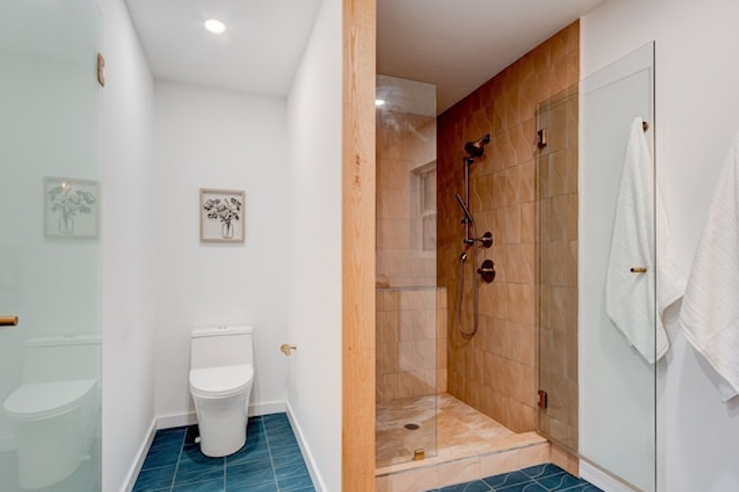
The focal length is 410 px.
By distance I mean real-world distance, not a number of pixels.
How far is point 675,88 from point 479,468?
2.13m

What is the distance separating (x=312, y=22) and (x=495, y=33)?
3.45 feet

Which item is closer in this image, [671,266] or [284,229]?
[671,266]

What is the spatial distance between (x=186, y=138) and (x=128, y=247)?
1248 mm

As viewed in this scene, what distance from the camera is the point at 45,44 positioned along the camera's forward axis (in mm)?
1337

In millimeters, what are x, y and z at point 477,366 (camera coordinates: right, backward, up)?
(844, -3087, -938)

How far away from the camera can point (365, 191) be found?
70.4 inches

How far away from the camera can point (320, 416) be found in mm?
2113

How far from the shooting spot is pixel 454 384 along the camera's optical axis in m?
3.40

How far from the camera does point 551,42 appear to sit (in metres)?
2.43

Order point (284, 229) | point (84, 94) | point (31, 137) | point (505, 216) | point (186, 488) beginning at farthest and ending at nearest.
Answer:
1. point (284, 229)
2. point (505, 216)
3. point (186, 488)
4. point (84, 94)
5. point (31, 137)

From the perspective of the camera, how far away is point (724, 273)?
1.49 meters

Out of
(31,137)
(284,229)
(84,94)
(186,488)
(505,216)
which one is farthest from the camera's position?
(284,229)

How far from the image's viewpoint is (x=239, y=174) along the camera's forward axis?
3.30 meters

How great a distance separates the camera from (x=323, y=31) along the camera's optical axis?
7.08ft

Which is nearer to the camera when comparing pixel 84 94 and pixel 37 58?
pixel 37 58

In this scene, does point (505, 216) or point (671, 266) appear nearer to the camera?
point (671, 266)

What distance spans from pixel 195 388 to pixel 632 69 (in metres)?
2.93

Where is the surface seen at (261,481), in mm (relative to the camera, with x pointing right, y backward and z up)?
(-599, -2249, -1311)

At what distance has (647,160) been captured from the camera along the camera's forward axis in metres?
1.84

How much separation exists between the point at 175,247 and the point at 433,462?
2.36 m

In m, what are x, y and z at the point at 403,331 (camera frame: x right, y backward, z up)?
(0.21, -2.46, -0.52)

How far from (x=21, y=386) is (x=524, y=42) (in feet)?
9.29
